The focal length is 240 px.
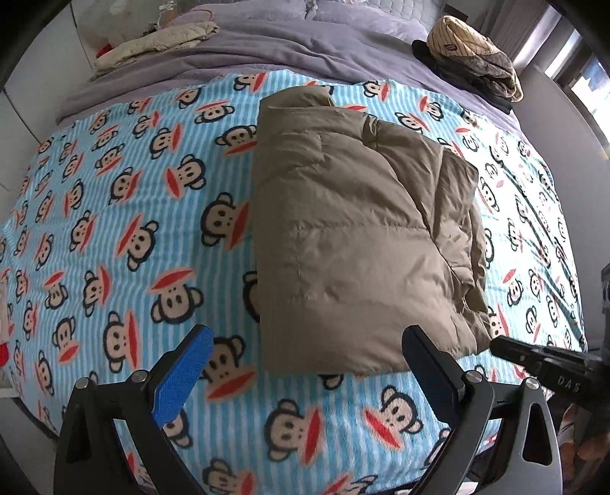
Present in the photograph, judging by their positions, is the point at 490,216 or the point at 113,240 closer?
the point at 113,240

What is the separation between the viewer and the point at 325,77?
442 millimetres

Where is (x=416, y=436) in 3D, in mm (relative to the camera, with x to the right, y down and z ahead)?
(142, 230, 218)

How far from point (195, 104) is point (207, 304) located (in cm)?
40.8

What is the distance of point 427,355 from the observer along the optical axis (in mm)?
87

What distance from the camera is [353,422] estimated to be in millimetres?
232

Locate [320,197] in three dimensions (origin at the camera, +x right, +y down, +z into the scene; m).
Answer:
(0.012, -0.058, 0.213)

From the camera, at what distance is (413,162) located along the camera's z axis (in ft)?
0.728

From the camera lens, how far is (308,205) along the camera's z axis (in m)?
0.212

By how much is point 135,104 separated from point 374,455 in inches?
32.06

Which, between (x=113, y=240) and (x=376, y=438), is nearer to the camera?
(x=376, y=438)

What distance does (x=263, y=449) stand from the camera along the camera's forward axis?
7.96 inches

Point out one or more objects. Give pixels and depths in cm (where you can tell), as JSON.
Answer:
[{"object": "purple duvet", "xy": [305, 50]}, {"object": "tan puffer jacket", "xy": [355, 236], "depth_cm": 20.3}, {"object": "cream garment", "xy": [153, 42]}, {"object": "blue monkey-print blanket", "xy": [114, 229], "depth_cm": 28.1}]

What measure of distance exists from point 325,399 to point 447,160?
31.8 cm

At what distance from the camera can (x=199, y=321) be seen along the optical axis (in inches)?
10.13

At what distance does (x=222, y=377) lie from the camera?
239 mm
